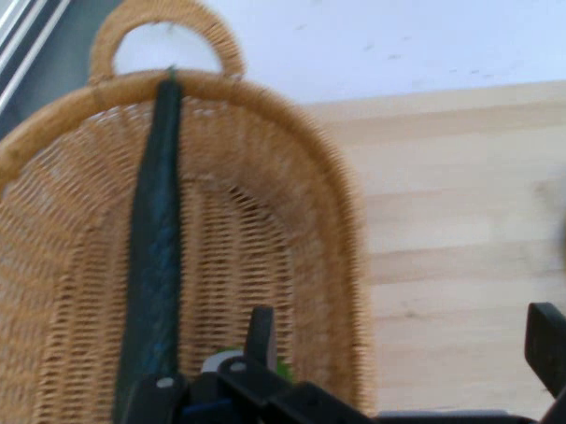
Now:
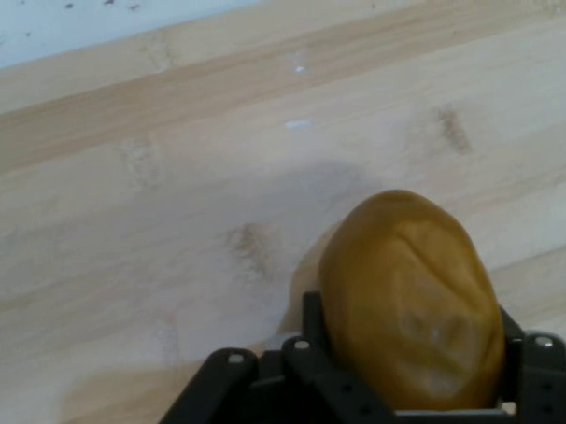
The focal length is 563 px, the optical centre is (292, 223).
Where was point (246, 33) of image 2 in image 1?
[550, 93]
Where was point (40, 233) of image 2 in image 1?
[439, 167]
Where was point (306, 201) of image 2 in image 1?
out of view
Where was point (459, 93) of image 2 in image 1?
out of view
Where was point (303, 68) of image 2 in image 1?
out of view
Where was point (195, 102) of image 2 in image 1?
[520, 121]
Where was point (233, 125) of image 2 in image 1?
[539, 134]
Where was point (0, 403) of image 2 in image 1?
[416, 233]
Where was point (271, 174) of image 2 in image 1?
[557, 160]
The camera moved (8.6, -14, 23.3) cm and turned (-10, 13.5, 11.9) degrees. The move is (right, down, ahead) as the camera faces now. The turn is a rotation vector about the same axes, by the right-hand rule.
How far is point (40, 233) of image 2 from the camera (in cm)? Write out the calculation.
Match in image 1: (439, 167)
Lens distortion: small
With the camera's turn undone = (439, 167) rotated by (10, -13.5, -11.9) degrees = (282, 53)
Disparity in x = 282 - 40 = 242 px
Pixels from centre = 282 - 292 = -10 px
Depth = (focal length * move right - pixels from centre * move ahead) / disparity = (563 * 8.6 - (-10) * 23.3) / 242 = (4841.8 - (-233)) / 242 = 5074.8 / 242 = 21.0 cm
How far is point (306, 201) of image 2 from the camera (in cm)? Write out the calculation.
Match in image 1: out of view, so can't triangulate
Estimated depth ≈ 22.9 cm
